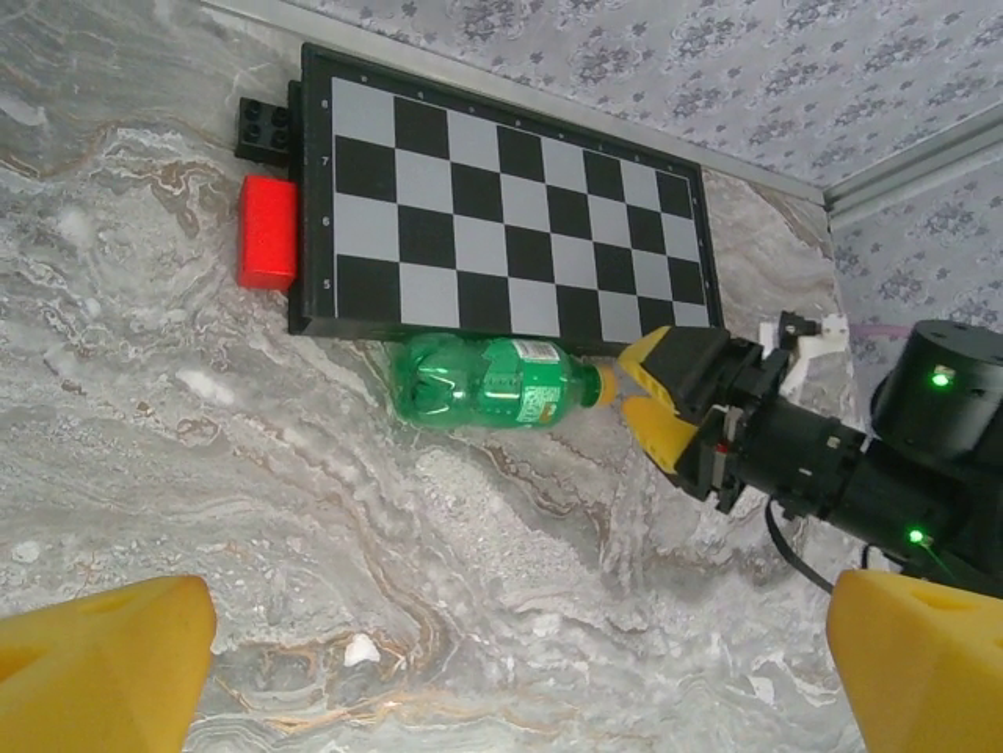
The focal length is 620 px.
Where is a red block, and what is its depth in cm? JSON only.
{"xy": [267, 267], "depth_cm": 35.1}
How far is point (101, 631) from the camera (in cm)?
7.2
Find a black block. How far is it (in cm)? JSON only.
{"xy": [262, 124], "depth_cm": 38.1}
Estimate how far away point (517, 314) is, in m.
0.424
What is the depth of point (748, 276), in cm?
63.6
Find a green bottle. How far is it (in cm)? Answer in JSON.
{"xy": [503, 383], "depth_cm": 38.6}
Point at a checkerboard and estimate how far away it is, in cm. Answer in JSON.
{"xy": [464, 215], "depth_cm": 41.8}
